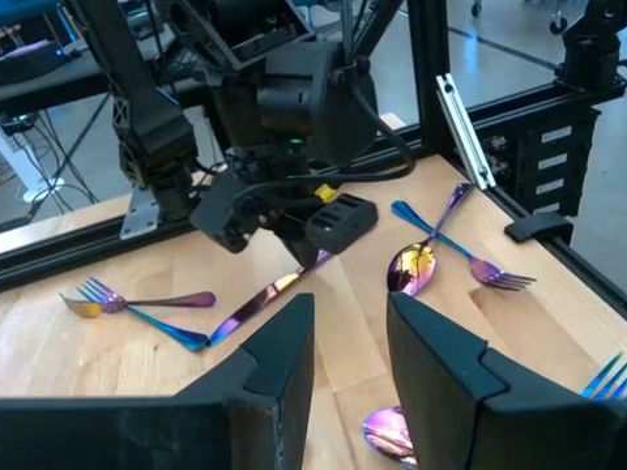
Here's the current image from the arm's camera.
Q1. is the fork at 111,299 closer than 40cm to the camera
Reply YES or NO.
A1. NO

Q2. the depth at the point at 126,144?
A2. 49cm from the camera.

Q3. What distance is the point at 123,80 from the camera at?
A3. The point at 123,80 sits about 45cm away.

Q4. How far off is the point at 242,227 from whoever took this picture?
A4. The depth is 34cm.

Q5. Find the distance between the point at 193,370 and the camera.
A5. Depth: 38cm.

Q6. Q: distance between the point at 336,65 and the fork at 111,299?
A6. It comes to 37cm.

